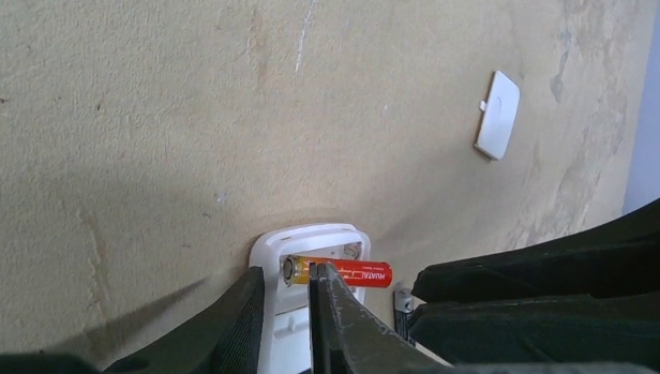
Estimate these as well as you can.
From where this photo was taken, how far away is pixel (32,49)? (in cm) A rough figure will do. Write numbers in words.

Ten centimetres.

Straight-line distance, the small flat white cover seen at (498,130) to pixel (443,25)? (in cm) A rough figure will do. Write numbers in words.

Nine centimetres.

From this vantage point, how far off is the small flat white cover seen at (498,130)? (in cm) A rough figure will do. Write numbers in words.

Twenty-nine centimetres.

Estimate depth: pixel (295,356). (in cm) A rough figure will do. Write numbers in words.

Sixteen centimetres.

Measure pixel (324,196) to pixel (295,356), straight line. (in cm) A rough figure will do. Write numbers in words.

Six centimetres.

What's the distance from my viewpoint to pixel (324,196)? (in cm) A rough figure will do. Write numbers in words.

Nineteen centimetres.

